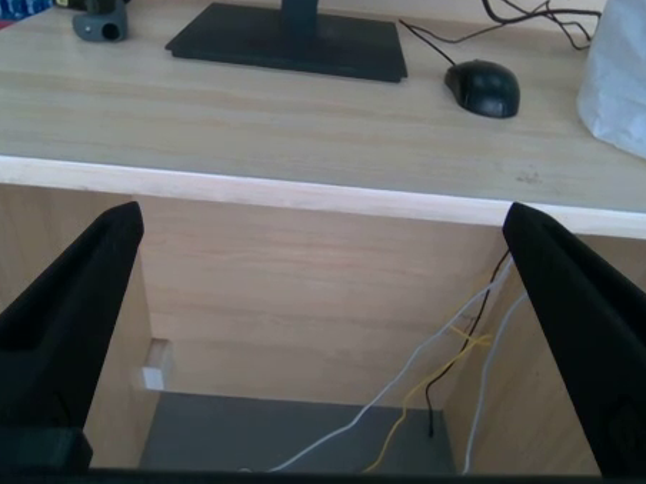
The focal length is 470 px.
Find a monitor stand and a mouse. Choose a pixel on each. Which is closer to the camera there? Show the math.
Monitor stand: at (293, 42), depth ≈ 45.8 cm
Mouse: at (485, 87), depth ≈ 36.9 cm
Depths: 36.9 < 45.8
Answer: mouse
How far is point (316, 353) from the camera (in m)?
1.042
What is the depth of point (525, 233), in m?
0.123
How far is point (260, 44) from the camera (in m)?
0.443
